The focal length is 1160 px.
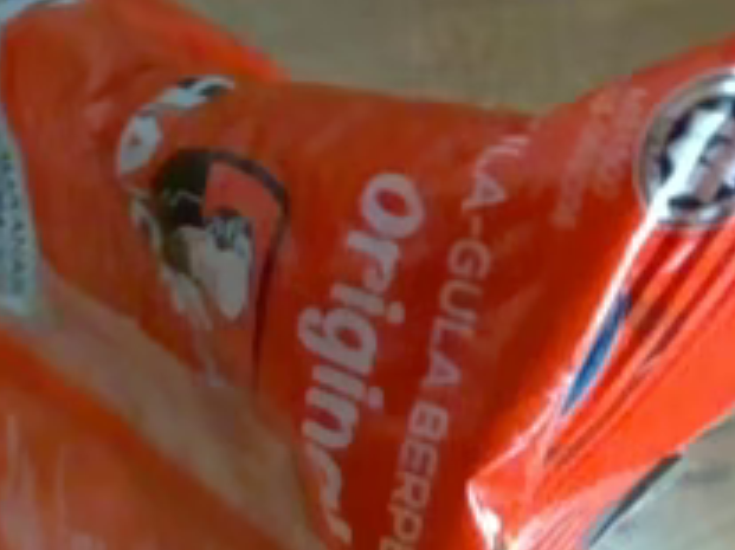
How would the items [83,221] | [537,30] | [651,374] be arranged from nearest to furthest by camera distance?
1. [651,374]
2. [83,221]
3. [537,30]

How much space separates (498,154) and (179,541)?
55mm

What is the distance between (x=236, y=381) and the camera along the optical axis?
3.85 inches

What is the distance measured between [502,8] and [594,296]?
208mm

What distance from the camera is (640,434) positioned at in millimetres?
88

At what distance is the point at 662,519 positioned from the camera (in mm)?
314

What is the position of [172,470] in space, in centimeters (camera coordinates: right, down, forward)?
(-1.9, 1.9, 11.4)

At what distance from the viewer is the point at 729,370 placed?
3.46 inches

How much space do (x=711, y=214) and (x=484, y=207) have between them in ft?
0.054

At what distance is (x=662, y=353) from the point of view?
8.4cm

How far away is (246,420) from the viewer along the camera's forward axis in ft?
0.322

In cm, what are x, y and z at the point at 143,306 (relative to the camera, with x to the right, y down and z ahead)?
(-2.1, 0.3, 11.0)

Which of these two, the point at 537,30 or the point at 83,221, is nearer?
the point at 83,221

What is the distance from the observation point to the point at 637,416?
3.41 inches

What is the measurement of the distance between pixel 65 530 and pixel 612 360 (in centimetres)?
7.8

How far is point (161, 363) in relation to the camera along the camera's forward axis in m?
0.111

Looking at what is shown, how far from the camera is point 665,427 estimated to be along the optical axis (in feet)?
0.291

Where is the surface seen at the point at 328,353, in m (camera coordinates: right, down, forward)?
(-0.003, 0.006, 0.089)

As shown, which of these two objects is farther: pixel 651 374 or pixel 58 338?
pixel 58 338

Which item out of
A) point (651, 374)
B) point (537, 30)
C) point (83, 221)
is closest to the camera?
point (651, 374)
